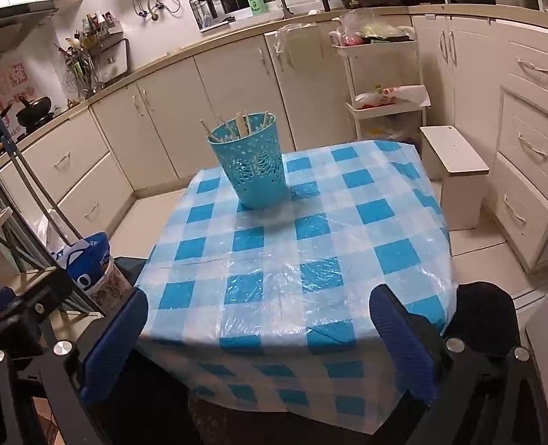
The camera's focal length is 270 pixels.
Prompt: Compute the depth of the blue-and-white checked cloth at pixel column 301, row 253 in camera coordinates.
Response: 42.2 cm.

Prompt: In the actual world, the blue-and-white checked cloth at pixel column 301, row 253 is how far from the low stool at pixel column 456, row 169?
Response: 66.7 cm.

Prompt: Give the depth of the low stool at pixel column 456, row 169 relative to the camera.
Response: 73.0 cm.

Prompt: The turquoise perforated holder at pixel column 252, row 161 — depth?
Response: 46.9 cm.

Prompt: Say whether the surface at column 360, row 294 sits closer to the lens than the surface at column 154, row 48 does.
Response: Yes.

Prompt: What's the distance from my viewpoint to the surface at column 153, row 110?
Response: 133.2 cm.

